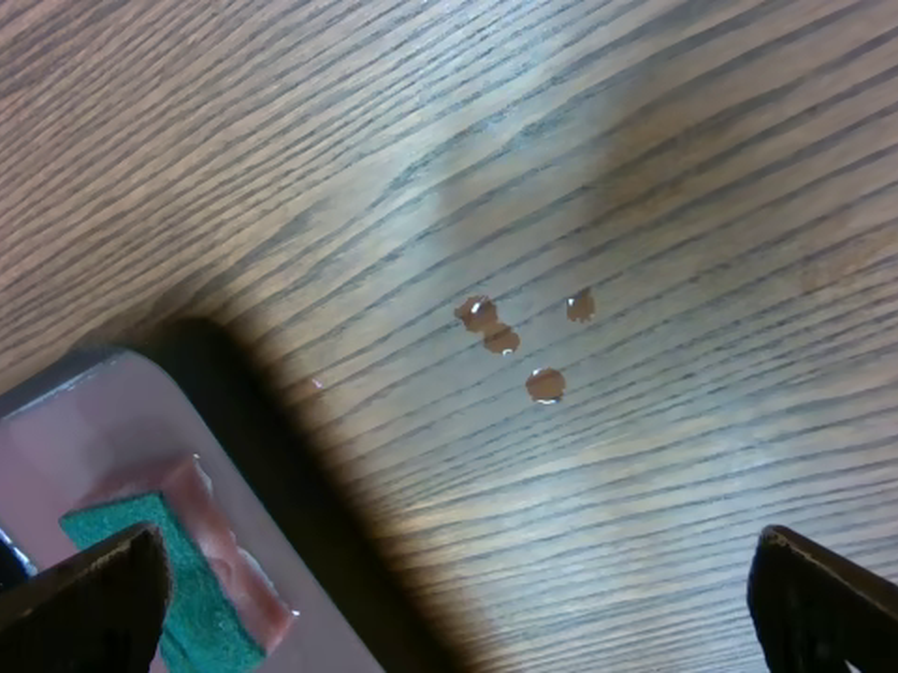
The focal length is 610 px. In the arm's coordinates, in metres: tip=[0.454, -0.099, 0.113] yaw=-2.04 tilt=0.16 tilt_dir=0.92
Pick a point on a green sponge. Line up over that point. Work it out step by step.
Green sponge: pixel (206, 644)
Going straight down, the gripper lands at: (515, 303)
Error right in the image: about -0.120 m
Error up in the image: about -0.148 m
Image right, in the arm's axes = (cos(yaw), sin(yaw)) = (cos(-2.04), sin(-2.04)) = (-0.452, -0.892)
Image up, in the arm's axes = (-sin(yaw), cos(yaw)) = (0.892, -0.452)
Move = error right * image right + error up * image up = -0.120 * (-0.452, -0.892) + (-0.148) * (0.892, -0.452) = (-0.078, 0.174) m
New position = tip + move = (0.454, -0.099) + (-0.078, 0.174) = (0.376, 0.075) m
Distance to move = sqrt((-0.078)^2 + 0.174^2) = 0.191 m
Already lined up (within 0.02 m)? 0.191 >= 0.02, so no
